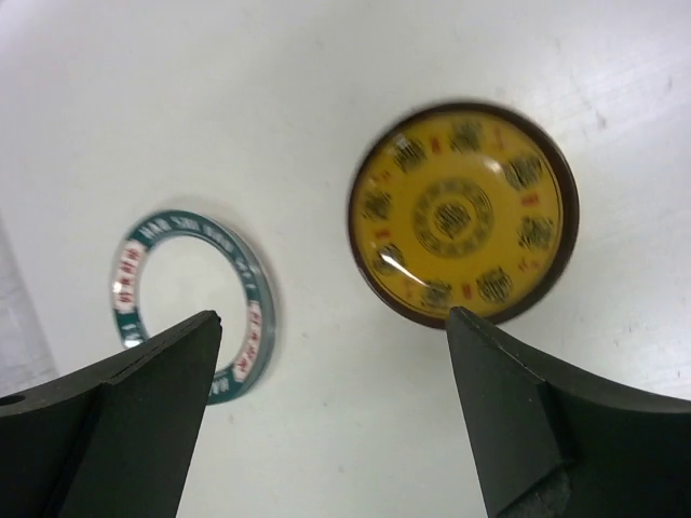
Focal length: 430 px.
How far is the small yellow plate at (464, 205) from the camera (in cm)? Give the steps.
True size ≈ 15.0 cm
Edges: (349, 224), (578, 203)
Apparent size = √((578 − 349)² + (224 − 203)²) = 230 px
Depth = focal length × true size ÷ apparent size = 430 × 15.0 ÷ 230 = 28.0 cm
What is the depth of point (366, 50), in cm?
31.4
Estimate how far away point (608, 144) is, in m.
0.26
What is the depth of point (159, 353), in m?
0.10
